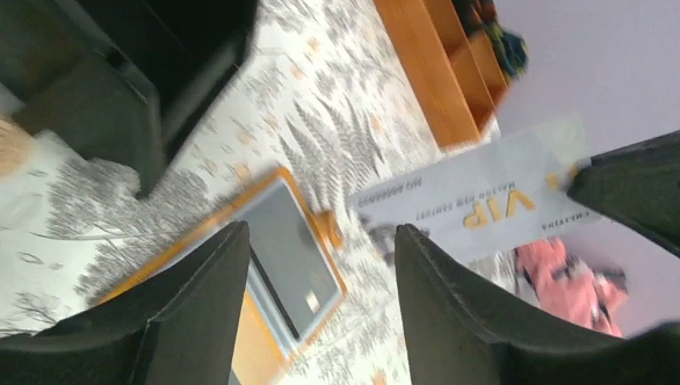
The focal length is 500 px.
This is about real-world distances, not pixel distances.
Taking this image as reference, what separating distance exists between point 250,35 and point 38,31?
116mm

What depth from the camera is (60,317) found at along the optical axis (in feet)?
0.70

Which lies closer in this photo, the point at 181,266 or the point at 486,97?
the point at 181,266

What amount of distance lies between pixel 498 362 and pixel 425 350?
0.144 feet

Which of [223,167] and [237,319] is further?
[223,167]

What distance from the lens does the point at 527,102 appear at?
761mm

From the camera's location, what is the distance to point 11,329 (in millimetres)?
197

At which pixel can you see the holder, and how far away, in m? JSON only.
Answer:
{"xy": [320, 237], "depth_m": 0.352}

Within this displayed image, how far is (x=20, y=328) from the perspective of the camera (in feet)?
0.66

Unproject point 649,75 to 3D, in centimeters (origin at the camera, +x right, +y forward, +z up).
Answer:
(41.9, 67.1, 15.8)

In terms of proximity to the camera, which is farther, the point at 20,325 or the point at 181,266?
the point at 20,325

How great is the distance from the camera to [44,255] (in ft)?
0.70

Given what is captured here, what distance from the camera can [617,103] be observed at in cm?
69.7

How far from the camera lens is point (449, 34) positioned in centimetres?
58.1

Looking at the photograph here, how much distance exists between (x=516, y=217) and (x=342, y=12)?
0.33 m

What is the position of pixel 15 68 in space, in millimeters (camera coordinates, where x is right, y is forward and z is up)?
(-129, 192, 49)

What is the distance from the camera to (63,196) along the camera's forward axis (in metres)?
0.22

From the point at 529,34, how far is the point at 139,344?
31.17 inches
